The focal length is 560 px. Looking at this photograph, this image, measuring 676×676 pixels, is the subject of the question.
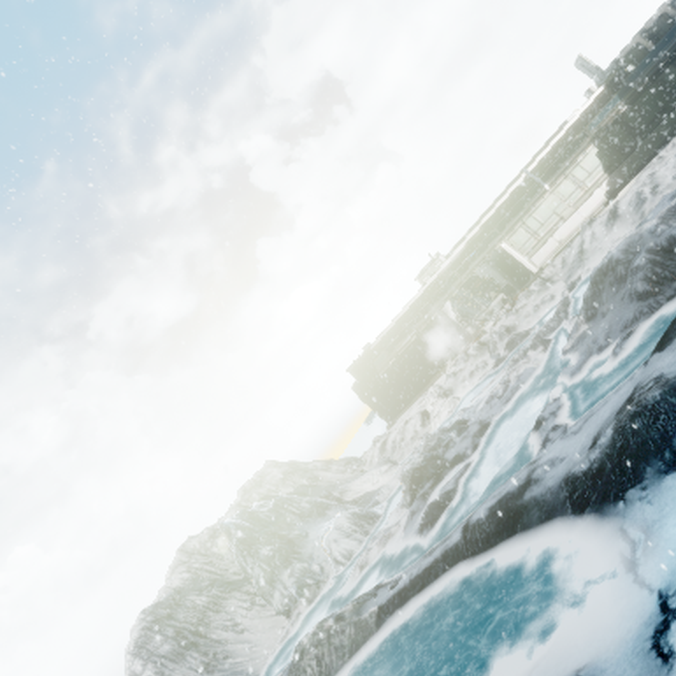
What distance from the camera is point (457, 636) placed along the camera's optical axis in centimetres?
1282

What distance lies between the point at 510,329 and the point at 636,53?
16945 mm

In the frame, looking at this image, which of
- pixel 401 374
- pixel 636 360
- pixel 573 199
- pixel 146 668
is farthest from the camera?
pixel 401 374

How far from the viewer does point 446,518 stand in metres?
18.8

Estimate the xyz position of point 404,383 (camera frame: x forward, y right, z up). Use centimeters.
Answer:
(3876, 441, -307)

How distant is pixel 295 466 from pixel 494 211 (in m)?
21.1

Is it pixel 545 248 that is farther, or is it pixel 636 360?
pixel 545 248

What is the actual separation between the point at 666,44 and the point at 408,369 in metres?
22.8

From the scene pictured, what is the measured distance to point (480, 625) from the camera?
1230 centimetres

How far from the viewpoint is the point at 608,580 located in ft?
31.8

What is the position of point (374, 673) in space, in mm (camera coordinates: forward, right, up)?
(14844, 894, -8600)

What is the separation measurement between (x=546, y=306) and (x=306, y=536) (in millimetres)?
17124

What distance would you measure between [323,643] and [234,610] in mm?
11927

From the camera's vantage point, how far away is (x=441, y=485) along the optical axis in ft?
71.7

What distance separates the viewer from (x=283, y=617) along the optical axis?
26.1m

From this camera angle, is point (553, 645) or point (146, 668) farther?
point (146, 668)

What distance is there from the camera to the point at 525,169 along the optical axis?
35873 mm

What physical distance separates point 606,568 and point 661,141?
93.4 feet

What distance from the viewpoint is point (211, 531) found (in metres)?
33.1

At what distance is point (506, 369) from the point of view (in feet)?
83.3

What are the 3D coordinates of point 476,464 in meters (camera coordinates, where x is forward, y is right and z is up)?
(20.46, 4.83, -4.45)

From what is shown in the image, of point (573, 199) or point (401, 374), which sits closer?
point (573, 199)

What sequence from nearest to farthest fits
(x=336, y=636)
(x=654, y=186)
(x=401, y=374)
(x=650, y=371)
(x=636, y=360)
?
(x=650, y=371) < (x=636, y=360) < (x=336, y=636) < (x=654, y=186) < (x=401, y=374)
